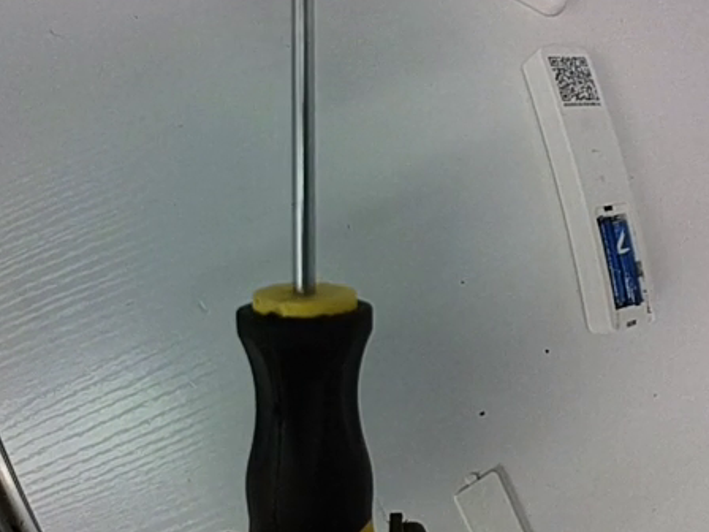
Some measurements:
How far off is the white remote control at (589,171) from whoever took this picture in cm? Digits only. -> 25.0
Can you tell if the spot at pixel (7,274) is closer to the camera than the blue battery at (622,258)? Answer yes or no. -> yes
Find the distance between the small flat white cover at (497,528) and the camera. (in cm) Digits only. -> 23.7
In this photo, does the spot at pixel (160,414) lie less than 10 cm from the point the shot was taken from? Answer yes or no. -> no
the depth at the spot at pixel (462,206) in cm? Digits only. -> 25.5
